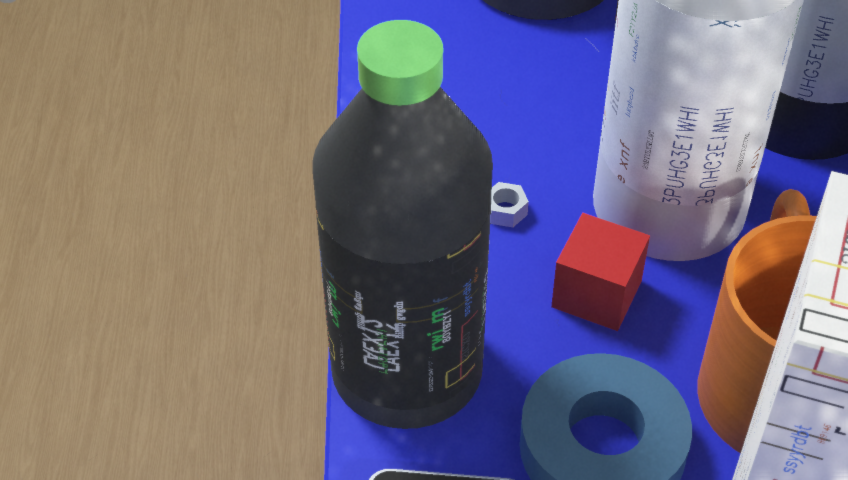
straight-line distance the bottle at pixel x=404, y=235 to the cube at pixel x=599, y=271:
5.6 inches.
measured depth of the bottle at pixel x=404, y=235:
19.9 inches.
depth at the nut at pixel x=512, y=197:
27.0 inches.
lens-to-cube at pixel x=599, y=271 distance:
24.4 inches.
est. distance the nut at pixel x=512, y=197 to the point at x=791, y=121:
5.7 inches.
